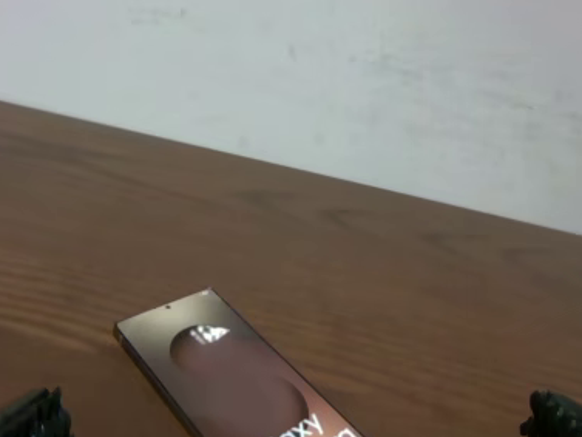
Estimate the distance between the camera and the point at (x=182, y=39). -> 539 millimetres
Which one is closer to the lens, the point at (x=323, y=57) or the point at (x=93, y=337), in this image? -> The point at (x=93, y=337)
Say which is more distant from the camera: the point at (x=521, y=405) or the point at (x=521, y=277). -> The point at (x=521, y=277)
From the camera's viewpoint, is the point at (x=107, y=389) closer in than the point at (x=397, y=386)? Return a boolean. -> True
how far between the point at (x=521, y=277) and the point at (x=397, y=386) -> 247 millimetres
